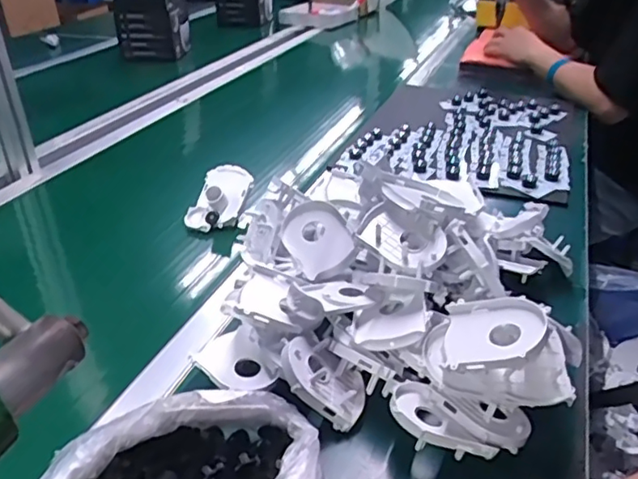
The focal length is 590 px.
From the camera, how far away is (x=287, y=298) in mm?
535

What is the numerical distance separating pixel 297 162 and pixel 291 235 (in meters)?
0.802

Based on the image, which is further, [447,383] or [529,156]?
[529,156]

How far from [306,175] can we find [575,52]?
0.702 m

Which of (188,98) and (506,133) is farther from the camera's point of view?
(188,98)

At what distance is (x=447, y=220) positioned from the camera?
59.3cm

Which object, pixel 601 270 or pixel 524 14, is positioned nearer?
pixel 601 270

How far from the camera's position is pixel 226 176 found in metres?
0.779

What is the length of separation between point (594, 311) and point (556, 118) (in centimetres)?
34.6

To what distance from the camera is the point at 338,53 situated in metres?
1.975

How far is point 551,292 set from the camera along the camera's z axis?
619mm

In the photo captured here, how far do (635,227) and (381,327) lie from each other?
0.911 metres

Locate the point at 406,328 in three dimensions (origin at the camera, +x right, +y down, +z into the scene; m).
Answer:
(0.077, 0.078, 0.510)

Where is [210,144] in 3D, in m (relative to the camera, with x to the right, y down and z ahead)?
(-0.342, -0.301, 1.850)

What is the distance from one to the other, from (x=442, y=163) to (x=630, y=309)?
358 mm

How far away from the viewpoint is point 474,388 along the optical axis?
46.1 centimetres

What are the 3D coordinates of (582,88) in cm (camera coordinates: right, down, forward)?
(49.3, -28.3, 109.6)

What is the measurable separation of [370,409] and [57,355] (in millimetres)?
301

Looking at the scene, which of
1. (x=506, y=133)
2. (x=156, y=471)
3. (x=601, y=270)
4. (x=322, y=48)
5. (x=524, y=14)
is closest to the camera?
(x=156, y=471)

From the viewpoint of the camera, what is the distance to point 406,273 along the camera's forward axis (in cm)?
53.2

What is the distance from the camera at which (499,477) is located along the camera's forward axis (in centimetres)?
44.9

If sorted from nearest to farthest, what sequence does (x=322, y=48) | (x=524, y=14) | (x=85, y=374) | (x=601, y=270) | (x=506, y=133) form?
(x=601, y=270), (x=506, y=133), (x=85, y=374), (x=524, y=14), (x=322, y=48)

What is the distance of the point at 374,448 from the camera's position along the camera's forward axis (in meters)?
0.489
